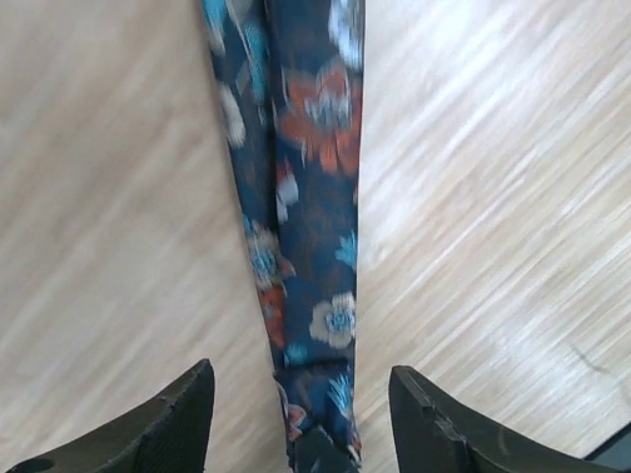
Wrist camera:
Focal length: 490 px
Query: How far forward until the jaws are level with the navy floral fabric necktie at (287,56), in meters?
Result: 0.074 m
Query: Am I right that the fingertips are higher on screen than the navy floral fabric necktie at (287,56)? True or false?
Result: false
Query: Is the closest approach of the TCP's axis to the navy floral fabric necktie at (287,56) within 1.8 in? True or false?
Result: false
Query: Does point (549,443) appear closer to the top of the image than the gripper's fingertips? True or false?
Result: false
